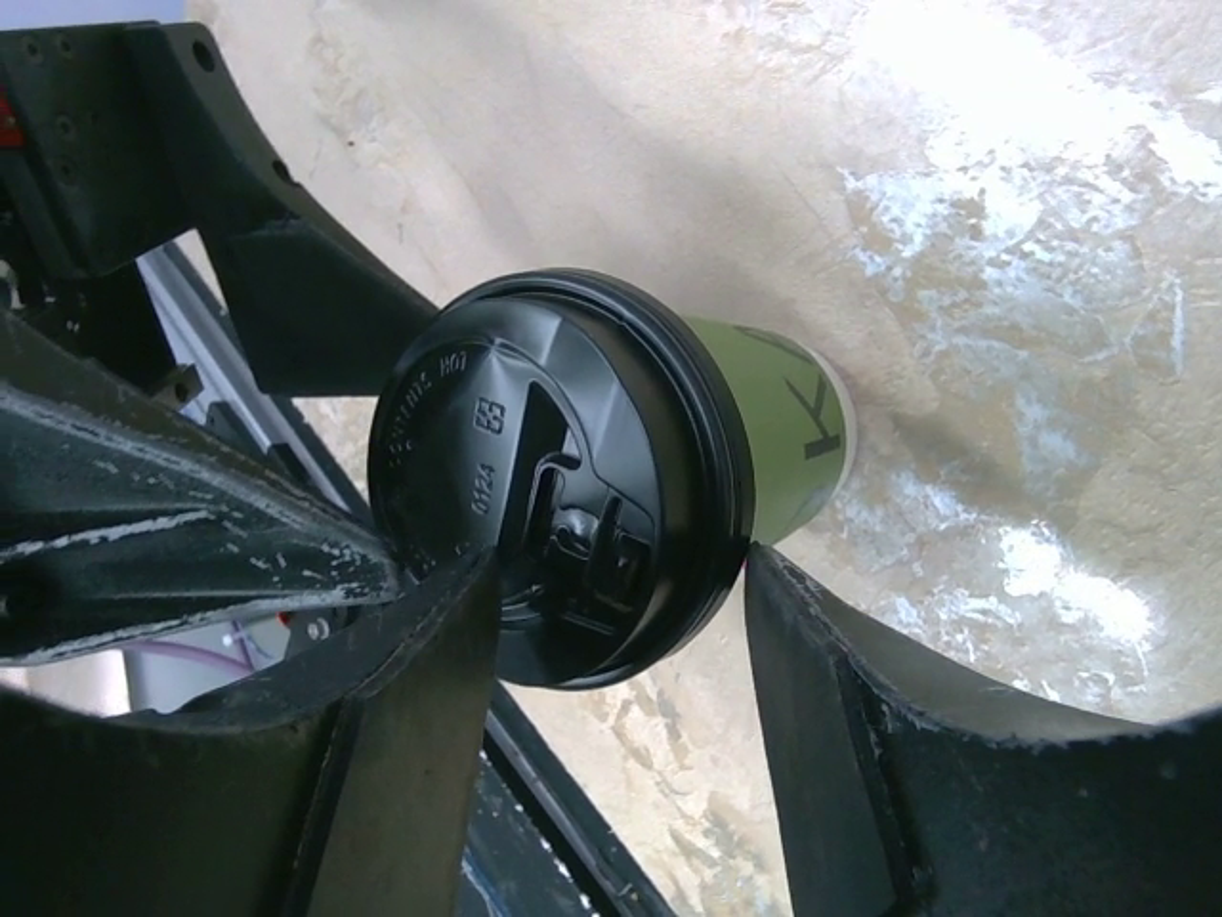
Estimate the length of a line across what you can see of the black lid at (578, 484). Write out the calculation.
Physical span: about 8.0 cm
Opposite edges: (435, 319), (701, 625)
Span in pixels = sqrt((701 - 435)^2 + (625 - 319)^2) = 405 px
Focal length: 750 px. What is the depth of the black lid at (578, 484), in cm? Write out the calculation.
Depth = focal length * physical span / span in pixels = 750 * 8.0 / 405 = 14.8 cm
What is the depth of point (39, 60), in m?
0.160
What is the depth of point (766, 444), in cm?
17.1
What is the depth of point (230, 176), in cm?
19.4
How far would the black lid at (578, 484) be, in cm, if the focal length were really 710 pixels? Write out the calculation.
Depth = focal length * physical span / span in pixels = 710 * 8.0 / 405 = 14.0 cm
